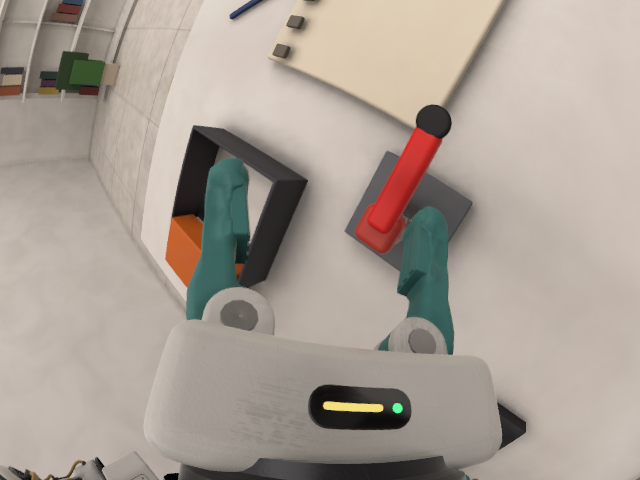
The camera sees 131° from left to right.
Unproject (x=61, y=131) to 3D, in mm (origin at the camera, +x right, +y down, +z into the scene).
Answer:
(-3686, -1547, 2578)

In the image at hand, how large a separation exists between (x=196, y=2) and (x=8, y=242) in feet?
8.685

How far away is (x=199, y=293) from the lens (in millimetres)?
67

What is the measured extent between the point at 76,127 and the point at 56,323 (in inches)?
123.85

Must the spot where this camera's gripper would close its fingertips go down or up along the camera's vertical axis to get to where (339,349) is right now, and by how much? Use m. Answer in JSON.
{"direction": "down", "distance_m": 0.038}

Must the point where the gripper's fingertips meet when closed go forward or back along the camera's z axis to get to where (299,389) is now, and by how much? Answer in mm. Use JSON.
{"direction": "back", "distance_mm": 80}

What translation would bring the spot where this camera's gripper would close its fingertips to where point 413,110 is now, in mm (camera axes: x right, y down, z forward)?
(77, -97, 99)

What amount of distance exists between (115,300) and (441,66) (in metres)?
2.395

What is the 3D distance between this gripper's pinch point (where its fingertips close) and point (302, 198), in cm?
20.0

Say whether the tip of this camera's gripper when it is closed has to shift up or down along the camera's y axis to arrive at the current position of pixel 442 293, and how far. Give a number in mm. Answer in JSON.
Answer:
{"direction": "down", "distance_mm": 36}

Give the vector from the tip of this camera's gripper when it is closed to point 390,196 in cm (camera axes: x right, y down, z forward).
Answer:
(3.8, -0.9, 4.5)

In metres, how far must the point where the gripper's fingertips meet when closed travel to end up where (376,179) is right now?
0.141

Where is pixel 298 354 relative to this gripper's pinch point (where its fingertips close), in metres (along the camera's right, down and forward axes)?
(-0.009, 0.038, -0.075)

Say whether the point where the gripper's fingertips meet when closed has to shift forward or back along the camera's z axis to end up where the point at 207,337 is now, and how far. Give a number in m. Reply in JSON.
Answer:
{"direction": "back", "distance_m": 0.077}

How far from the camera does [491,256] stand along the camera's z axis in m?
0.221

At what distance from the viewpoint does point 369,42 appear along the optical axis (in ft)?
0.740

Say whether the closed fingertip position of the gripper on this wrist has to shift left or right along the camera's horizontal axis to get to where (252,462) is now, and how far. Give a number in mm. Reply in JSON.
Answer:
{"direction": "left", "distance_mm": 16}

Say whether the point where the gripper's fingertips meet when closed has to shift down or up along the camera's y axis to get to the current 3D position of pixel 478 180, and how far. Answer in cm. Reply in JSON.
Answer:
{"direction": "up", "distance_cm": 3.5}

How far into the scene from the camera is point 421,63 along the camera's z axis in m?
0.206

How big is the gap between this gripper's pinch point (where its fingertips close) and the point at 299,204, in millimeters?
203
